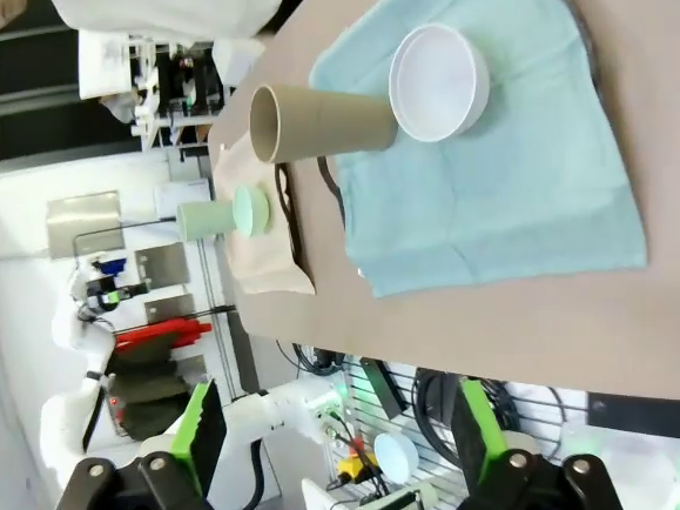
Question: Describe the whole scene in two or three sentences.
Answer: The view is turned on its side and shows a brown table with a light blue cloth, a white bowl and a tan cup, plus a beige cloth with a pale green cup and bowl further along. Black gripper fingers with green pads are at the edge of the view. White robot arms, cables and a wire rack can be seen beyond the table.

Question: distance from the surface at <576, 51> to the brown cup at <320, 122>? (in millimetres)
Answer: 259 mm.

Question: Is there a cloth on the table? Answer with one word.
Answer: Yes

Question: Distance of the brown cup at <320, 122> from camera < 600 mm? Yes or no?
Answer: Yes.

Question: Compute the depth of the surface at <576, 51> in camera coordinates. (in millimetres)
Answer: 285 mm.

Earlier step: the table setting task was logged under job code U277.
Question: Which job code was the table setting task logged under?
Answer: The task was logged under job code U277.

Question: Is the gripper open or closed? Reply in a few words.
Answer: The gripper is open.

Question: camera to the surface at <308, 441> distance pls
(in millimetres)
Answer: 3300 mm.

